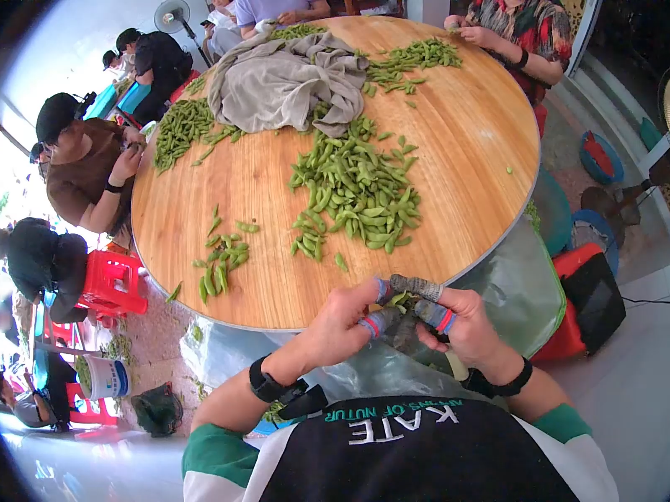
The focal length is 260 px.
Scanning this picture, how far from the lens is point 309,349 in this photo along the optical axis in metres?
0.257

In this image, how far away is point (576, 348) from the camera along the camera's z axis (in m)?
0.422

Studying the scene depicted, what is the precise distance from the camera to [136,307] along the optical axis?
1.241 m

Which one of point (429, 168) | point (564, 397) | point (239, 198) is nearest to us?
point (564, 397)

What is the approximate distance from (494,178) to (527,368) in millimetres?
318

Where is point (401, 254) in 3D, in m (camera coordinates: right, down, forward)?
(0.097, 0.005, 0.368)

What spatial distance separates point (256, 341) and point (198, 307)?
0.400ft

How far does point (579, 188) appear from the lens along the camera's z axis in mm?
877

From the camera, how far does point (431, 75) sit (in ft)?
1.602

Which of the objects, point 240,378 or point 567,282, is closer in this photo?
point 240,378

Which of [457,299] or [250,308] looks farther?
[250,308]

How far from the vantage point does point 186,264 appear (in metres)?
0.435

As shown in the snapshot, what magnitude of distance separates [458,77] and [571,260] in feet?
1.942

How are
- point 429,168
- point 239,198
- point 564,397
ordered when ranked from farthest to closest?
1. point 239,198
2. point 429,168
3. point 564,397

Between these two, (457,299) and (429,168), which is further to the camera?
(429,168)

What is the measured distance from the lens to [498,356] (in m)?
0.238

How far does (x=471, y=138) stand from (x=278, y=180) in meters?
0.376

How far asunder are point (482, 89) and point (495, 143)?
0.190 meters

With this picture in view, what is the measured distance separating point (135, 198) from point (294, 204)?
1.717 ft

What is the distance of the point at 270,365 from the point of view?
268 millimetres

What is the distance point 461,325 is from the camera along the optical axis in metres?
0.233

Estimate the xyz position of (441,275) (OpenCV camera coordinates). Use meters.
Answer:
(0.153, 0.035, 0.347)

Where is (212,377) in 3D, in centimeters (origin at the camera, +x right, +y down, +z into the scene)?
(-22.2, 22.0, 37.9)
